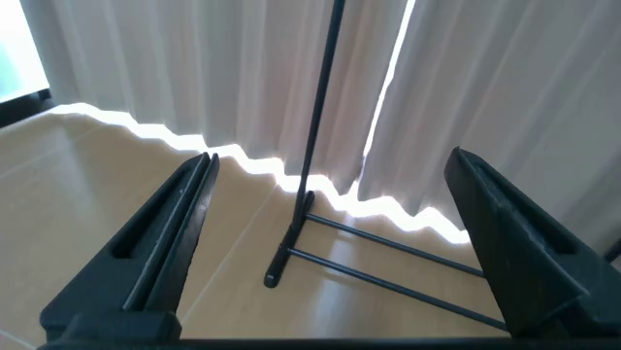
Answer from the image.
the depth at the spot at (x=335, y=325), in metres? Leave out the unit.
0.770
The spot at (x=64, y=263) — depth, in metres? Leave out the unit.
0.794
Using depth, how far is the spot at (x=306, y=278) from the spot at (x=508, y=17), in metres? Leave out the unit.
0.807
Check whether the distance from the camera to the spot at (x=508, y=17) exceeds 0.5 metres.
Yes.
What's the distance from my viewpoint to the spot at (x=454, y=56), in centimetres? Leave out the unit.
80.6
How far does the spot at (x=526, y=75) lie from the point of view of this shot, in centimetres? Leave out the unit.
77.3
